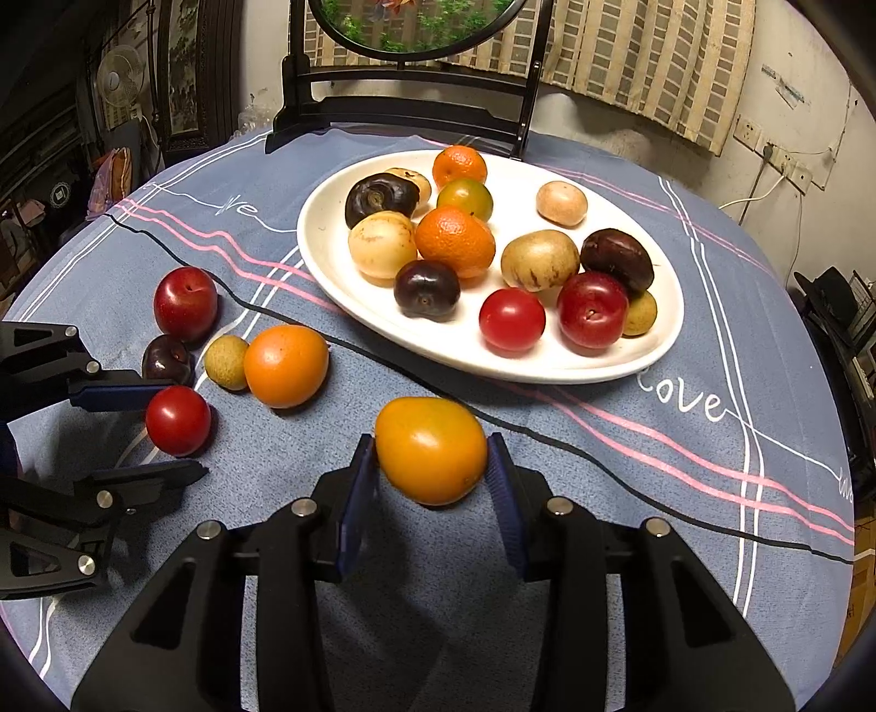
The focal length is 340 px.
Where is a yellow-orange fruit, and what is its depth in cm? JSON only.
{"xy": [430, 449], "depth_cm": 10.3}
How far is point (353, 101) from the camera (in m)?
0.363
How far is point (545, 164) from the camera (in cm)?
35.6
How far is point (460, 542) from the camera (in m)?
0.107
